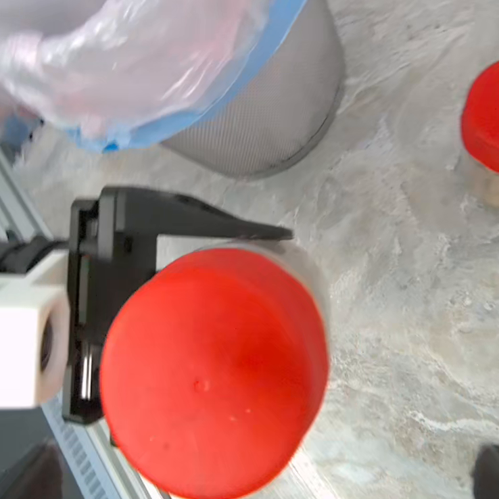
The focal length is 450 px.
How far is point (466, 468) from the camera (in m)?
0.366
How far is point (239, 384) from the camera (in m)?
0.124
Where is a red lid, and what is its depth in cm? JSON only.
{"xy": [214, 370], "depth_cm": 12.4}
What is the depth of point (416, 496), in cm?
37.6
